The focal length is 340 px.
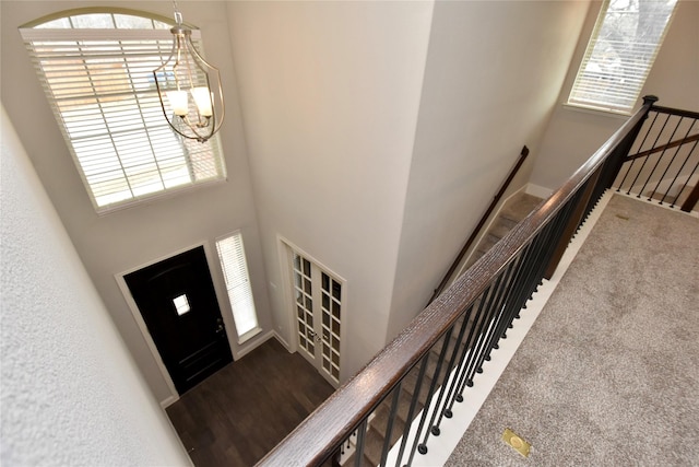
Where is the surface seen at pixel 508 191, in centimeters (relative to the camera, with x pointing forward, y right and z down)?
(508, 237, -62)

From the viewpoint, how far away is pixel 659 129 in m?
4.56

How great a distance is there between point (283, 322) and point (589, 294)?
4.06 metres

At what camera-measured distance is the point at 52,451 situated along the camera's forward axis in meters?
0.33

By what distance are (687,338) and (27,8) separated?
4.90 m

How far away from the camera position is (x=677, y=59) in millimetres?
4203

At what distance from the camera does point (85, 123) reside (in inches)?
117

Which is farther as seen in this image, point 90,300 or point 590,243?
point 590,243

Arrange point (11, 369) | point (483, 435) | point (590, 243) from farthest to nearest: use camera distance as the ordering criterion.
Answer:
point (590, 243) → point (483, 435) → point (11, 369)

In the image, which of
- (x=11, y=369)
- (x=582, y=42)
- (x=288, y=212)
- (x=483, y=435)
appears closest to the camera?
(x=11, y=369)

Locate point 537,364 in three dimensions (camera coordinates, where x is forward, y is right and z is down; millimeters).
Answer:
(1753, 968, 674)

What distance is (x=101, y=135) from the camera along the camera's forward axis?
3096 mm

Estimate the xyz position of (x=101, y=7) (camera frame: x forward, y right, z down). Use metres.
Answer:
(2.76, -2.01, -1.83)

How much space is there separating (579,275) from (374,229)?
5.18 ft

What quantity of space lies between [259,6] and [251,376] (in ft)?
15.0

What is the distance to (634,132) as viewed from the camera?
3.43 metres

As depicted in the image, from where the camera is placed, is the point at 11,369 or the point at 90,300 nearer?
the point at 11,369

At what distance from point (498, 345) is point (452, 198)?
1.94 metres

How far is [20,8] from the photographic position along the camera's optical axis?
2.48 metres

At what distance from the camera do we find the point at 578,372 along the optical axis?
5.69ft

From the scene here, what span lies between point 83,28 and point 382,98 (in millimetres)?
2472

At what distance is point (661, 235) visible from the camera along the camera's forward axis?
9.64 feet

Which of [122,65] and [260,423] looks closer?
[122,65]
